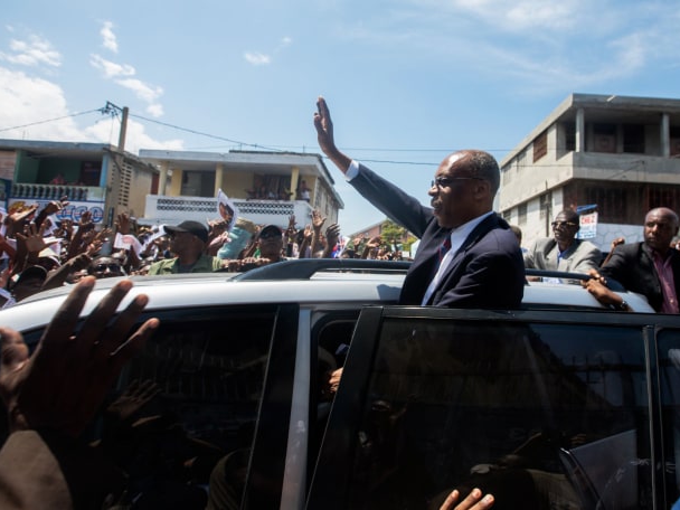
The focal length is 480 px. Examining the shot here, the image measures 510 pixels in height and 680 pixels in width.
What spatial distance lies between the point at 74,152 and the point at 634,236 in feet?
88.0

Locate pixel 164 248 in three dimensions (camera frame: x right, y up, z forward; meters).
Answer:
(-3.36, 0.12, 9.54)

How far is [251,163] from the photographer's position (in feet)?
85.4

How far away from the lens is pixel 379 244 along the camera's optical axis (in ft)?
35.8

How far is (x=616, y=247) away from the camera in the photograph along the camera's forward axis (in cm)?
351

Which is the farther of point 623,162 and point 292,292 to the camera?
point 623,162

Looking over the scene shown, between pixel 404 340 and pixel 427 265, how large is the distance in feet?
2.56

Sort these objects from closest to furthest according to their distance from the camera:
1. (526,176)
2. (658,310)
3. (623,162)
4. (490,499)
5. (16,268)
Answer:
(490,499), (658,310), (16,268), (623,162), (526,176)

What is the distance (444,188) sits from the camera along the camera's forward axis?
7.32 feet

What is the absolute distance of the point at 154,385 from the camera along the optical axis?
1435 mm

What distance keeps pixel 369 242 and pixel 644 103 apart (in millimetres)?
17078

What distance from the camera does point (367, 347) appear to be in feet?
4.49

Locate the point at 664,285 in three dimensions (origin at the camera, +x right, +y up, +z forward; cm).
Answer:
(219, -21, 314)

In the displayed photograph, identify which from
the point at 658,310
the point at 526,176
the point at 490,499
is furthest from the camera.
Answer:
the point at 526,176

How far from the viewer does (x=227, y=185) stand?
2795cm

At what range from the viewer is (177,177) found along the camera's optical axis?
90.4ft

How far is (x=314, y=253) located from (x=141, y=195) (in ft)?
85.2

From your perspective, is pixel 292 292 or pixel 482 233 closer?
pixel 292 292

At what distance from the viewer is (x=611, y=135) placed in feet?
70.9

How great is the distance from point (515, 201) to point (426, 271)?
26425 mm

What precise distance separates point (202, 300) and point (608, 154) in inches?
859

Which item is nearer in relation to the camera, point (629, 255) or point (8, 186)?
point (629, 255)

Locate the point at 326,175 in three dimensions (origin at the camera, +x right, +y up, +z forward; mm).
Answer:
(-802, 4786, 29061)
